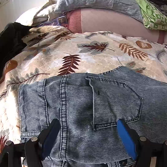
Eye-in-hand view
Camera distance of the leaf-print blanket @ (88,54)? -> It's roughly 34.2 centimetres from the lens.
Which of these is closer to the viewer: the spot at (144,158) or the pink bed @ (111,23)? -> The spot at (144,158) is closest.
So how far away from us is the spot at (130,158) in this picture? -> Roughly 10.6 centimetres.
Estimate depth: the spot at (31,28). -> Its depth is about 52.6 centimetres.
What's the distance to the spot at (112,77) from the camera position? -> Its depth is about 23.7 centimetres.
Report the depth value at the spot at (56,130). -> The camera is 8.8 centimetres from the spot at (56,130).
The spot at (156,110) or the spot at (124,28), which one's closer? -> The spot at (156,110), I think.
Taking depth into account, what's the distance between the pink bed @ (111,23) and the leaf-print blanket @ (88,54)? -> About 39.0 centimetres.
